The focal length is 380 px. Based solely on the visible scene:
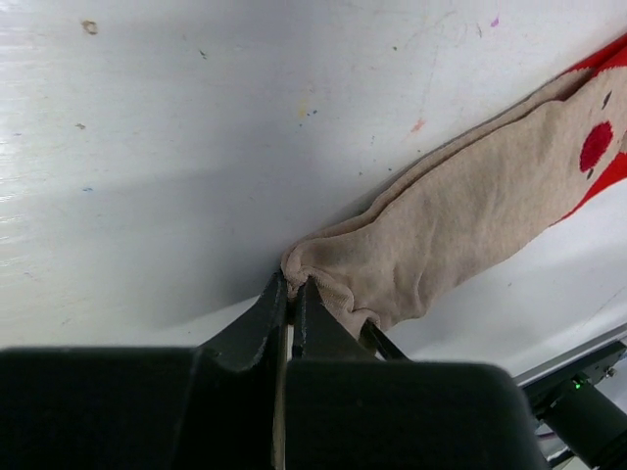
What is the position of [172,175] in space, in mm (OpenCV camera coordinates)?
(-40, -18, 110)

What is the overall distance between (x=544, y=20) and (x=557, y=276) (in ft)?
0.611

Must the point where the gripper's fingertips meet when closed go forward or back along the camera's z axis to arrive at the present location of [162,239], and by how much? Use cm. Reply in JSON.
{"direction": "back", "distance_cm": 2.9}

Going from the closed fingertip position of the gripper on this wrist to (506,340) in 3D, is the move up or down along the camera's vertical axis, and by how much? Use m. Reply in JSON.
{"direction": "down", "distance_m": 0.060}

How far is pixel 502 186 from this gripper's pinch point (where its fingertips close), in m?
0.096

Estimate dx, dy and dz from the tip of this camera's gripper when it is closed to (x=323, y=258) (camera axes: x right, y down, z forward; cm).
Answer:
(1.0, -0.9, 0.0)

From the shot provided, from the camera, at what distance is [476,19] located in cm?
12.4

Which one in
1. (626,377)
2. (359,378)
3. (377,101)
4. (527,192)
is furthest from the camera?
(626,377)

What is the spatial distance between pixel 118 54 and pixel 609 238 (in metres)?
0.313

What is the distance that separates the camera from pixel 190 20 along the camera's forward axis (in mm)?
91

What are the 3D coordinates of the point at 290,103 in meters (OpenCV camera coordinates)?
(-0.006, -0.040, 0.113)

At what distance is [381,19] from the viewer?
0.111m

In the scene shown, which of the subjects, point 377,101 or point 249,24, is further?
point 377,101

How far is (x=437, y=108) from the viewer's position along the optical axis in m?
0.138

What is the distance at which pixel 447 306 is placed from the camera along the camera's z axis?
0.220m

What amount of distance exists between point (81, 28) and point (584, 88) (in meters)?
0.180

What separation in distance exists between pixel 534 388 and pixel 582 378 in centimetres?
6.3

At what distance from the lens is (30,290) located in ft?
0.364

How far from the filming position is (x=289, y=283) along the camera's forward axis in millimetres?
135

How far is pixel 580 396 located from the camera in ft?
1.225

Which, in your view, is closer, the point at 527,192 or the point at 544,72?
the point at 544,72

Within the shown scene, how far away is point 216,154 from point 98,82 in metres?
0.034

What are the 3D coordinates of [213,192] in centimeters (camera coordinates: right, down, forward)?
(-3.1, -1.4, 11.9)

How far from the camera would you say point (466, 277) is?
19.2 centimetres

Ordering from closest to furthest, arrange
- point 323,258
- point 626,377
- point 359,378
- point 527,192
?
1. point 359,378
2. point 323,258
3. point 527,192
4. point 626,377
